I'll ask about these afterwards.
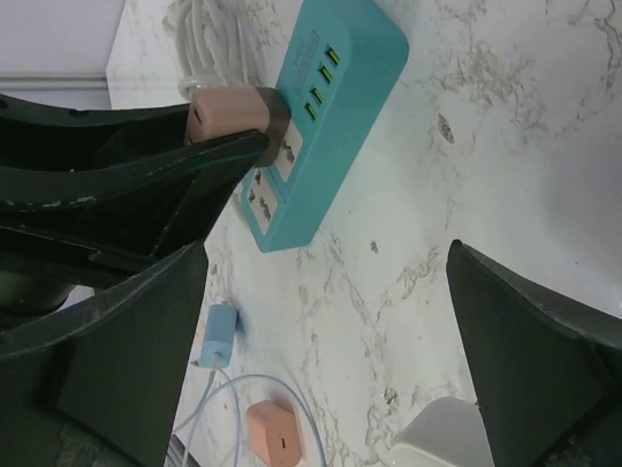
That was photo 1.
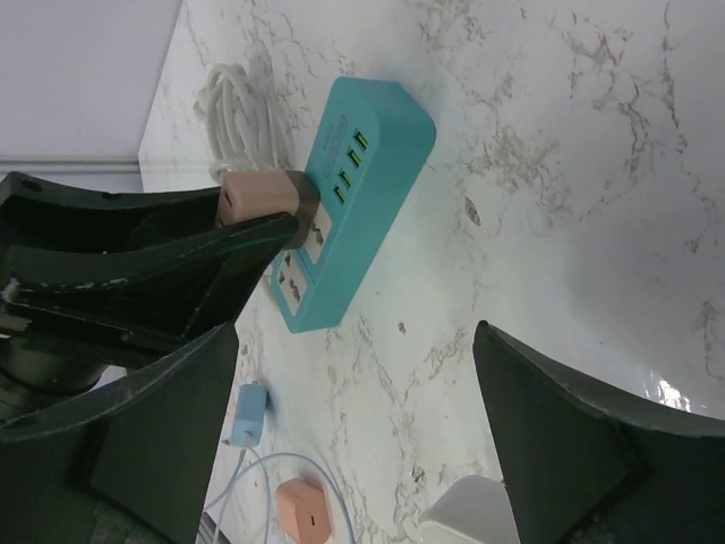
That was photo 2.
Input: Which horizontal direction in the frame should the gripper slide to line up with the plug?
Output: left
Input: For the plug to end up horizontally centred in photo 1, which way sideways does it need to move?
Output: right
